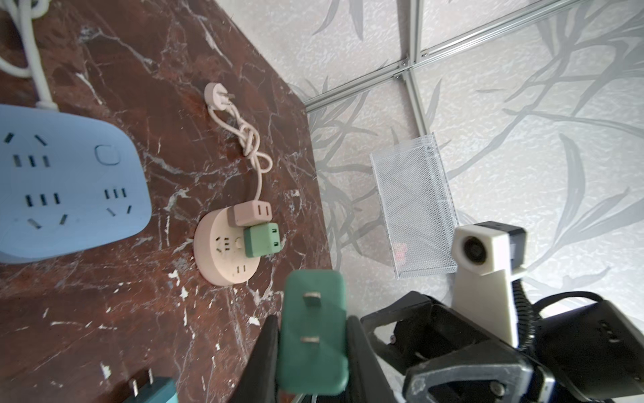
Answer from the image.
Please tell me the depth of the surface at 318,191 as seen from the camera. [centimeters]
76.8 centimetres
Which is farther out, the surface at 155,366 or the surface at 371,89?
the surface at 371,89
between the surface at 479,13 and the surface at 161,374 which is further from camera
the surface at 479,13
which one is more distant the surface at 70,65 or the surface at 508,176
the surface at 508,176
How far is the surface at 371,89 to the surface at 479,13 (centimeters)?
33.3 centimetres
